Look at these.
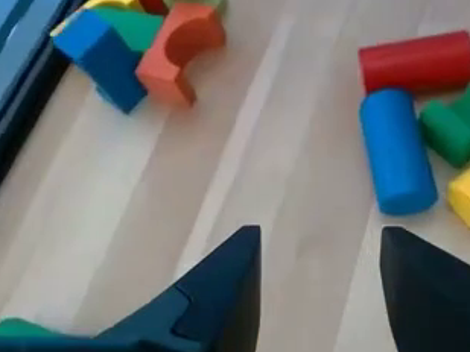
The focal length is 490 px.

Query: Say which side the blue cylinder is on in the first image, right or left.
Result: right
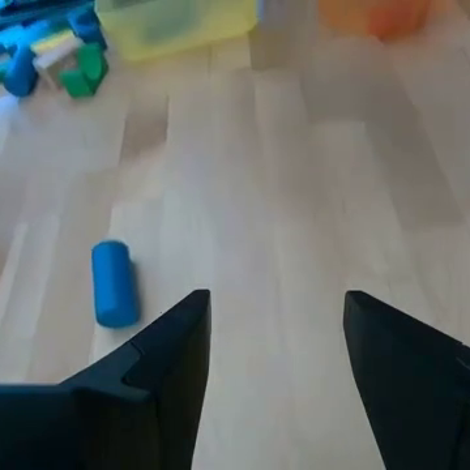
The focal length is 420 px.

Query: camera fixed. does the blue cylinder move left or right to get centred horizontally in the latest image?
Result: right
